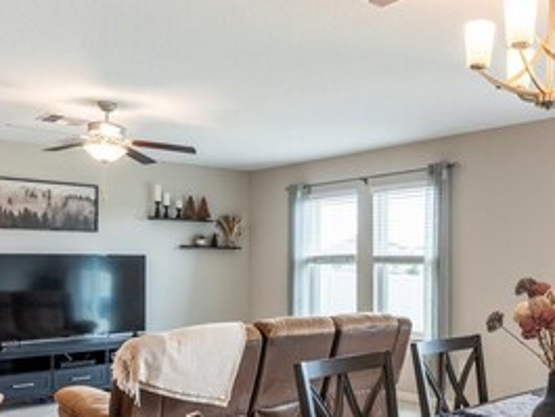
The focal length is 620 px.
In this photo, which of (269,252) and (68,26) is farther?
(269,252)

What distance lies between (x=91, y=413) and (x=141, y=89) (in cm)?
214

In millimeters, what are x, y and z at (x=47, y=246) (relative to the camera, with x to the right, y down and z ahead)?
(-2246, 410, 6756)

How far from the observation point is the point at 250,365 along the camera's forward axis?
140 inches

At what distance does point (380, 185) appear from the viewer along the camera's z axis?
624 centimetres

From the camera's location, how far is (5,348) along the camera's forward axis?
6.06 meters

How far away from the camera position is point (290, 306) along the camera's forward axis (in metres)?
7.22

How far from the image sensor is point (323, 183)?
22.9ft

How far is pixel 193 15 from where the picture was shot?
3169mm

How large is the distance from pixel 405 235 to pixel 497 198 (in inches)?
47.0

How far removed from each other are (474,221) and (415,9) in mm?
2819

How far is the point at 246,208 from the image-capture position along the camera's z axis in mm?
8114

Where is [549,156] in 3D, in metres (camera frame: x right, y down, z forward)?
(2.17, -0.42, 4.72)

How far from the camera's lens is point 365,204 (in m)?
6.46

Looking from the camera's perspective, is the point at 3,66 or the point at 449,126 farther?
the point at 449,126

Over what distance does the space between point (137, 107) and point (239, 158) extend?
2.20m

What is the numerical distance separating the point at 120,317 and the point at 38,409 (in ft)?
3.81

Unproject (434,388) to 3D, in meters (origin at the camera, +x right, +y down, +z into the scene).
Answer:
(0.70, 0.80, 2.64)

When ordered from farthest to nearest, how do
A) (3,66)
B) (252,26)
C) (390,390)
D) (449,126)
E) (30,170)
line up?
1. (30,170)
2. (449,126)
3. (3,66)
4. (252,26)
5. (390,390)

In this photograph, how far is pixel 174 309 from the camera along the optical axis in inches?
295

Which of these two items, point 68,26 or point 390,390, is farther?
point 68,26

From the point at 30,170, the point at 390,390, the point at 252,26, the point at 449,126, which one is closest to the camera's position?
the point at 390,390

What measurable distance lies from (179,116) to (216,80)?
1.11 meters
